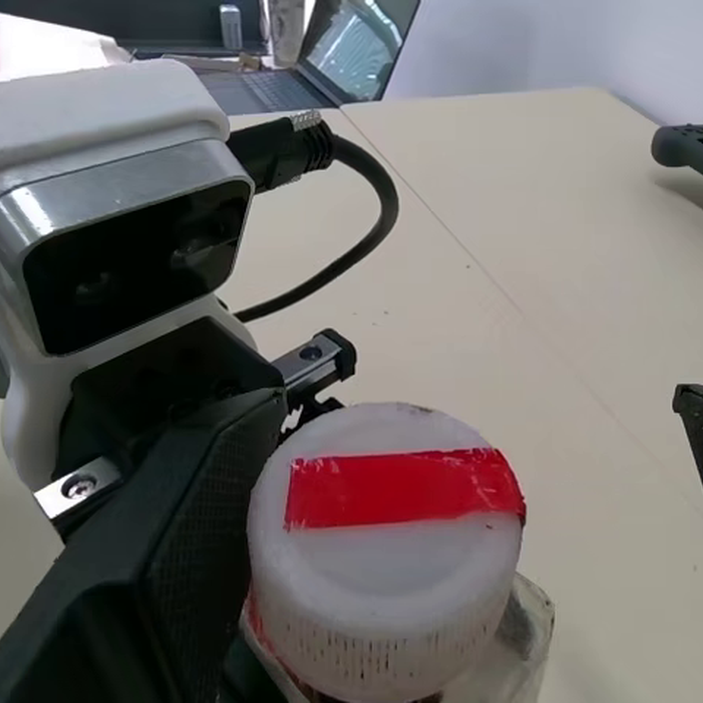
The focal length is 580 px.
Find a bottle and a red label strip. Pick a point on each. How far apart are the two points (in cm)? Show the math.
Bottle: at (388, 599), depth ≈ 7.4 cm
Red label strip: at (336, 491), depth ≈ 8.3 cm
Gap across the image ≈ 1.4 cm
Depth gap = 8.3 − 7.4 = 0.9 cm
Straight-line distance = √(gap across the image² + depth gap²) = √(1.4² + 0.9²) = 1.7 cm
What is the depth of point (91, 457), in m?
0.128
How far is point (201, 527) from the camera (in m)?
0.067
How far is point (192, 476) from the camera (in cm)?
6.7
